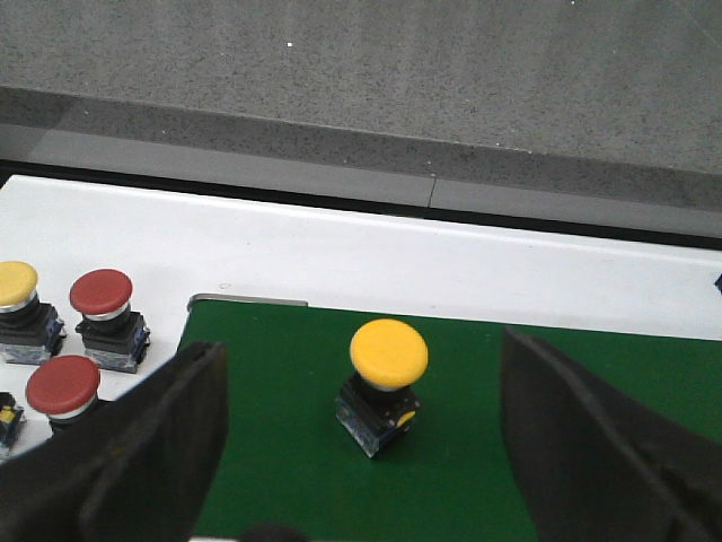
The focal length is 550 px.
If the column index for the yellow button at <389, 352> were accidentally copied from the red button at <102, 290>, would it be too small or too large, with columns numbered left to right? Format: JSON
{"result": "too small"}
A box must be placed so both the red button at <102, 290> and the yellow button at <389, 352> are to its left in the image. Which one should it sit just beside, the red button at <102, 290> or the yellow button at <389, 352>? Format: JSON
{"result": "the yellow button"}
